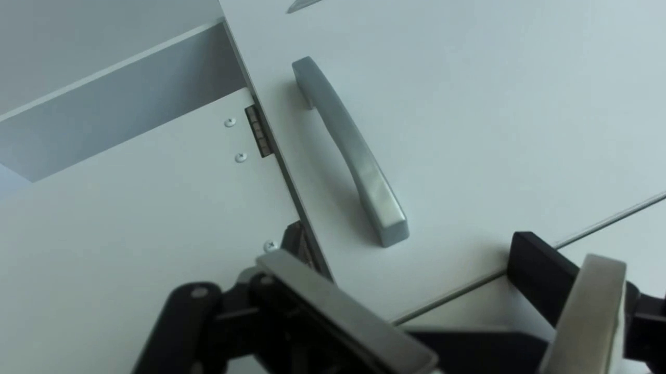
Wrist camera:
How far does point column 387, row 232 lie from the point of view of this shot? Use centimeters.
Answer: Estimated at 16.1 cm.
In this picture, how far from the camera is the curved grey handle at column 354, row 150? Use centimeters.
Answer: Roughly 17.1 cm.
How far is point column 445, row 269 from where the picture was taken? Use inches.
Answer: It's about 6.5 in away.
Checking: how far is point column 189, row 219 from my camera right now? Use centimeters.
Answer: Maybe 21.8 cm.
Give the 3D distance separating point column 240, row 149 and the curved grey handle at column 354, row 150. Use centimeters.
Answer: approx 9.2 cm
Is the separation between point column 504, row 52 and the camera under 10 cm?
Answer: no
